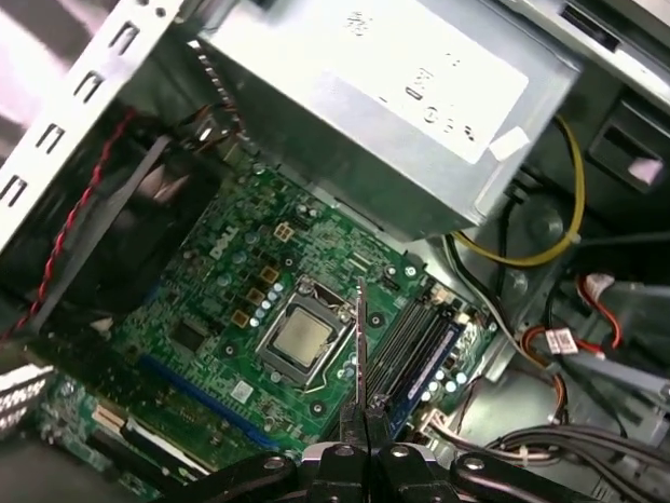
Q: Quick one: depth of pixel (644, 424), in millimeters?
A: 271 millimetres
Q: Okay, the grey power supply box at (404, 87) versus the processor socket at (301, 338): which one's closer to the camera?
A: the grey power supply box
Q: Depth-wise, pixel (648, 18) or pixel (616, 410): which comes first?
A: pixel (648, 18)
